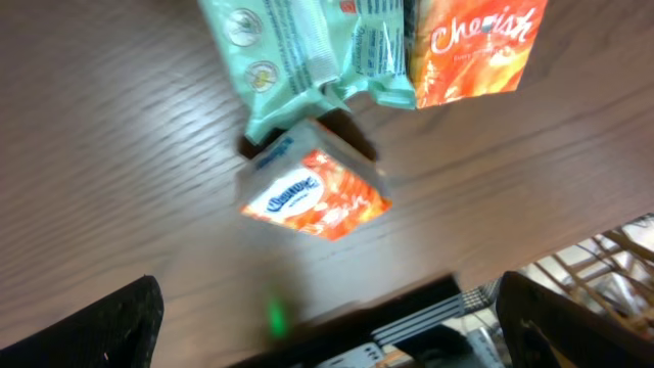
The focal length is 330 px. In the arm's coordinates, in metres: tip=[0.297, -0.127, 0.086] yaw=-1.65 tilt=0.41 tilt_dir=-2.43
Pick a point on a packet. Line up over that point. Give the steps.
Packet: at (314, 192)
Spot straight below the gripper: (277, 158)
Error right in the image ≈ 0.014 m
Error up in the image ≈ -0.017 m
Image right, in the arm's axes = (cos(yaw), sin(yaw)) = (cos(-1.65), sin(-1.65)) = (-0.079, -0.997)
Image up, in the arm's axes = (-sin(yaw), cos(yaw)) = (0.997, -0.079)
Move = error right × image right + error up × image up = 0.014 × (-0.079, -0.997) + (-0.017) × (0.997, -0.079) = (-0.018, -0.013) m
New position = tip + move = (0.297, -0.127) + (-0.018, -0.013) = (0.279, -0.140) m
Distance to move = √((-0.018)² + (-0.013)²) = 0.022 m
Lined up before moving (within 0.02 m)? 0.022 ≥ 0.02, so no
